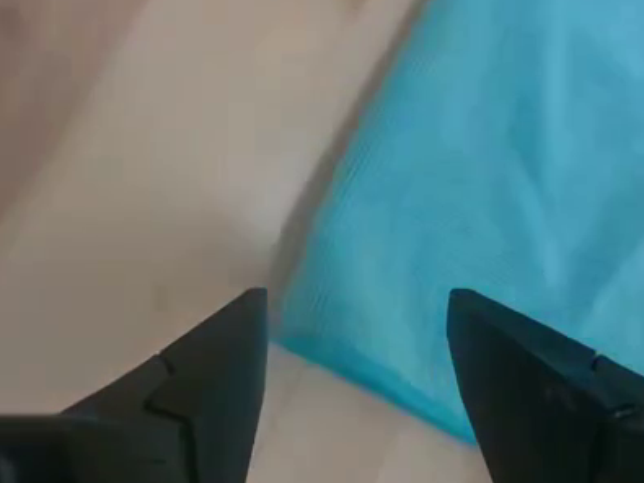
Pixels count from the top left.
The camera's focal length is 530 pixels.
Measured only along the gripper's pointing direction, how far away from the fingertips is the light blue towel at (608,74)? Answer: 12.1 cm
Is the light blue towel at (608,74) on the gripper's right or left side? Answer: right
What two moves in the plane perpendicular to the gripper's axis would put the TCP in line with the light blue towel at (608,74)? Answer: right: 10.9 cm, then up: 3.5 cm
